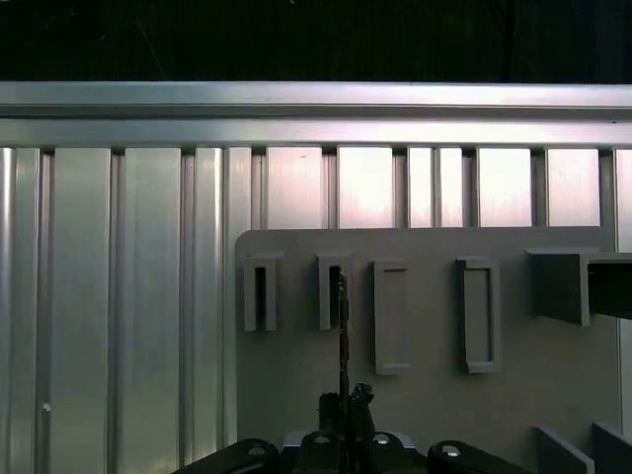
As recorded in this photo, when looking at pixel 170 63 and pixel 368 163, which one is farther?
pixel 170 63

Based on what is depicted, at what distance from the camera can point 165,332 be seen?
214 mm

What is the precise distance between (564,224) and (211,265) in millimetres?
199

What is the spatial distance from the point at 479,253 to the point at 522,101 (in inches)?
3.61

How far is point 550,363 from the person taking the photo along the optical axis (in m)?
0.21

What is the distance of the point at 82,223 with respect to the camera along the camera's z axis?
215mm

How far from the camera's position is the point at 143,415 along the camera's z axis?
213 mm

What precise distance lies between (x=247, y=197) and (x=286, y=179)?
0.079 feet

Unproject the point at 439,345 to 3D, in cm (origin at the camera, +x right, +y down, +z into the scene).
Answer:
(6.7, 5.5, 21.0)

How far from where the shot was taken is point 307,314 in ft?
0.69

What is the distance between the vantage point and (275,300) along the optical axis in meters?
0.19

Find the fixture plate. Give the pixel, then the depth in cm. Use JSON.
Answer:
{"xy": [425, 396], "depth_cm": 20.9}

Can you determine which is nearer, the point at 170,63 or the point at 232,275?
the point at 232,275

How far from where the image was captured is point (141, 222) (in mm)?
216

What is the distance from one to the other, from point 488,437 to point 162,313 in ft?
0.62

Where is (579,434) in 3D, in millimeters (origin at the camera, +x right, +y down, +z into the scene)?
(143, 104, 210)

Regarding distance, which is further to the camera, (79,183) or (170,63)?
(170,63)

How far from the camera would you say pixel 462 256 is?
0.691 ft
